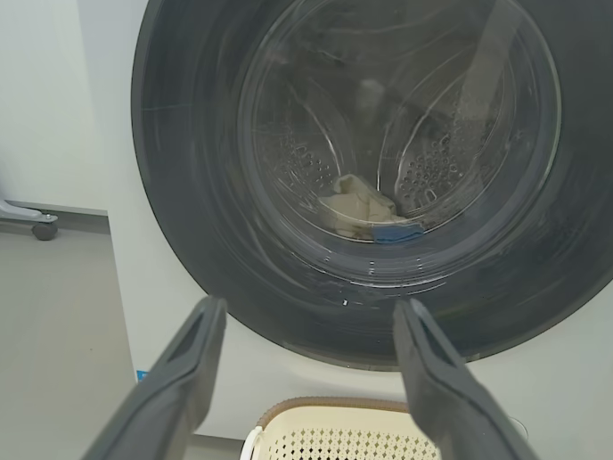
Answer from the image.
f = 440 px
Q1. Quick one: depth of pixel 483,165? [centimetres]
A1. 46.1 cm

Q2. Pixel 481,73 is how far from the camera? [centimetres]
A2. 41.6 cm

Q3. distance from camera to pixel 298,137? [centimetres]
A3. 47.7 cm

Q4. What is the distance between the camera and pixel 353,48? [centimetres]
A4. 42.3 cm

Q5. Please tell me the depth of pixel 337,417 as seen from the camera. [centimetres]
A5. 55.0 cm

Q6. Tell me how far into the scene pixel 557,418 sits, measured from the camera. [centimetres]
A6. 53.7 cm

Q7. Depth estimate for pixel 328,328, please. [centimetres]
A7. 46.8 cm

